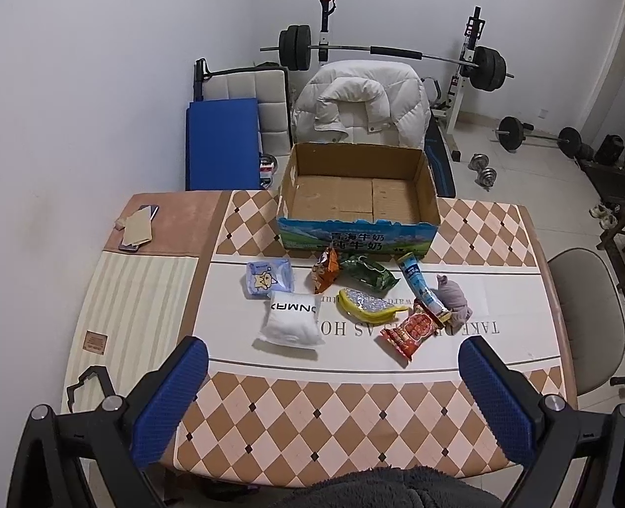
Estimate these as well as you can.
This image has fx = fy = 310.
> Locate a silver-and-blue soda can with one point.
I can't see the silver-and-blue soda can here.
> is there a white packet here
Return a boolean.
True
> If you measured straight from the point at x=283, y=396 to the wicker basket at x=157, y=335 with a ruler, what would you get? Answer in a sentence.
I don't see a wicker basket.
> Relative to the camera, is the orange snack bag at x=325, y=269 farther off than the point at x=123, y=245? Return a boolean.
False
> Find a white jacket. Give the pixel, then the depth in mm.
x=360, y=110, 1132mm
